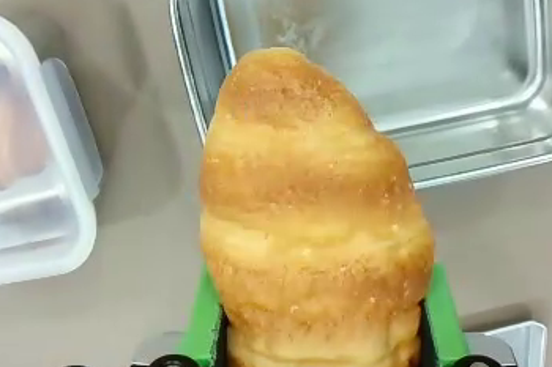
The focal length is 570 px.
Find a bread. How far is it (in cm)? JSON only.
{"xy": [314, 229], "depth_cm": 11.2}
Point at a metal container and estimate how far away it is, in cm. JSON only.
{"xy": [451, 7], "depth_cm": 28.1}
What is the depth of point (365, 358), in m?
0.11
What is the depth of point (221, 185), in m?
0.12
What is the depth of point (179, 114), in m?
0.29
